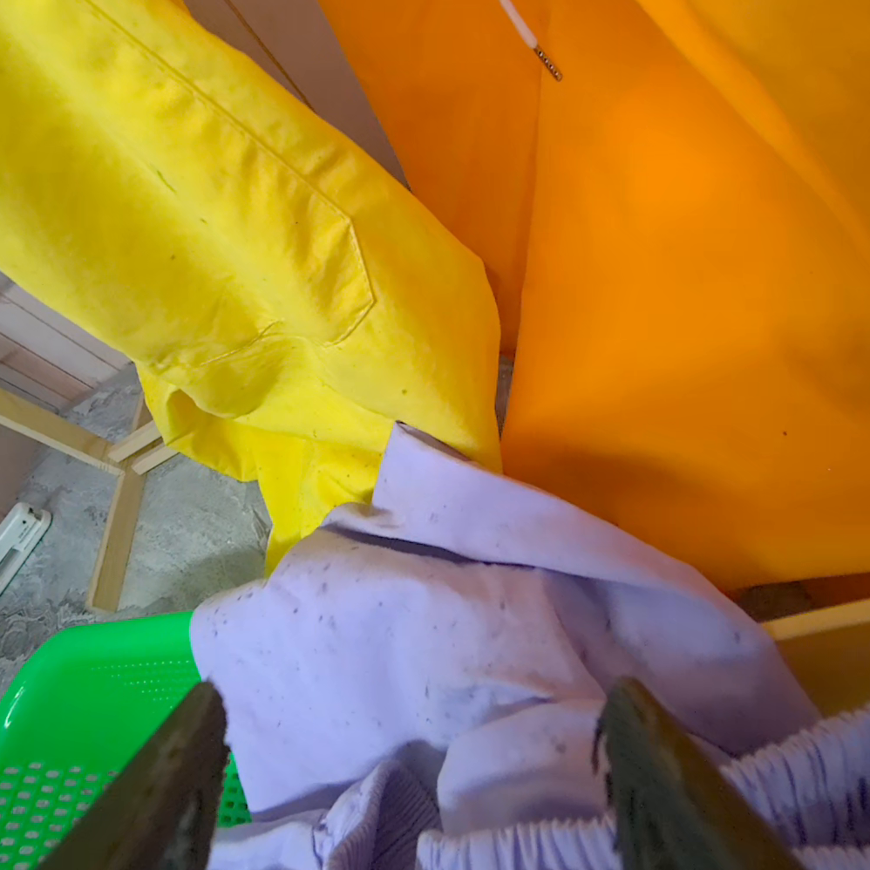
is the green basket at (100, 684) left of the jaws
Yep
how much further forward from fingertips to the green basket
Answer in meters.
0.189
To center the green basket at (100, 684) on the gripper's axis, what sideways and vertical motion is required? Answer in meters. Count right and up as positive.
-0.205, -0.241
